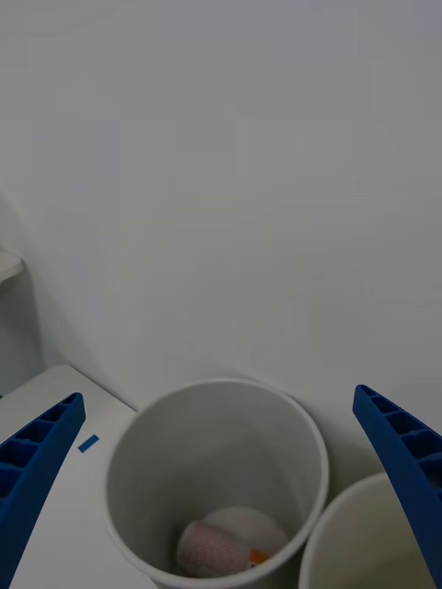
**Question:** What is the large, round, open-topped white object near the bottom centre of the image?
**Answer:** It is a bin-like container.

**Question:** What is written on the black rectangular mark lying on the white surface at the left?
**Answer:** The small rectangular mark on the white surface is blue rather than black, and no writing is discernible on it.

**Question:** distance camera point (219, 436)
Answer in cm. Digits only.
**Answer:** 45.4

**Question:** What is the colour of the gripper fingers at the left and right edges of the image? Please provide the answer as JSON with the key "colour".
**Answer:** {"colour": "blue"}

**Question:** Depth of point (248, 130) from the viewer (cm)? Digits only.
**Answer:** 28.3

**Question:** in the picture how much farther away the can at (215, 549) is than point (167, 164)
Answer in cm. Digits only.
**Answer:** 8.9

